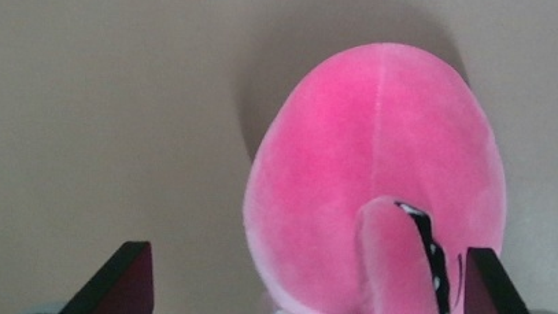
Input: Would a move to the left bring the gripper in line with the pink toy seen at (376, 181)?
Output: No.
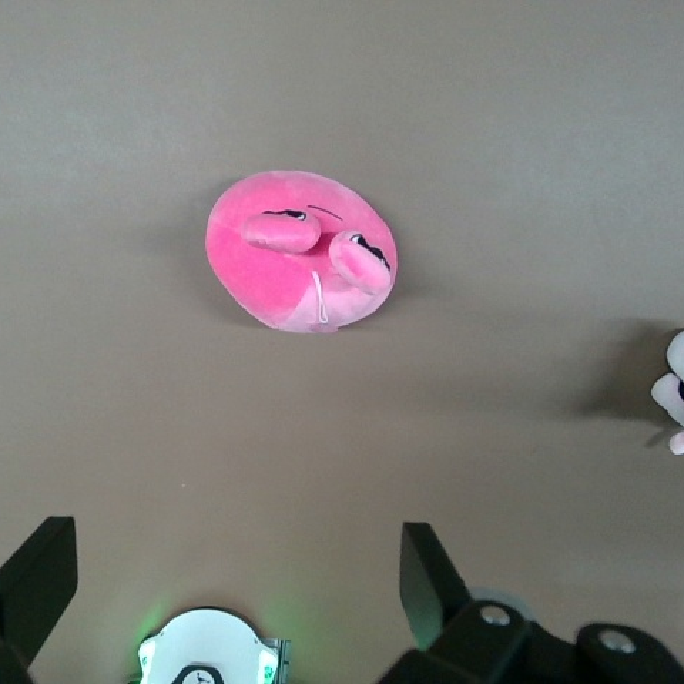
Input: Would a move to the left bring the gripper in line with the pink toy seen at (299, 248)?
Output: No.
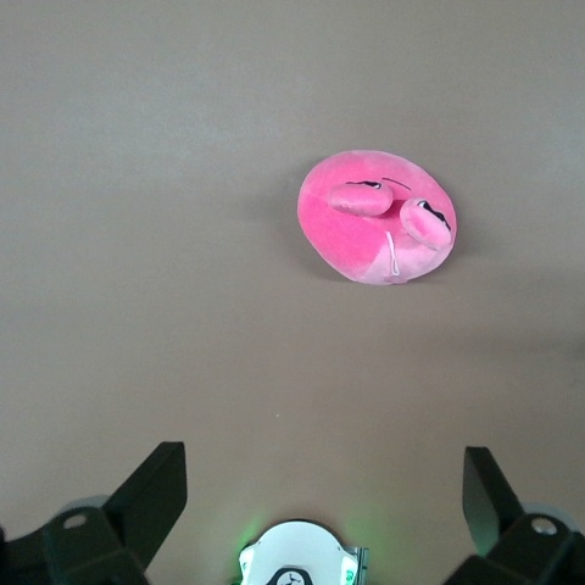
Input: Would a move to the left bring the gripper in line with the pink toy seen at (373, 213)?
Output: No.
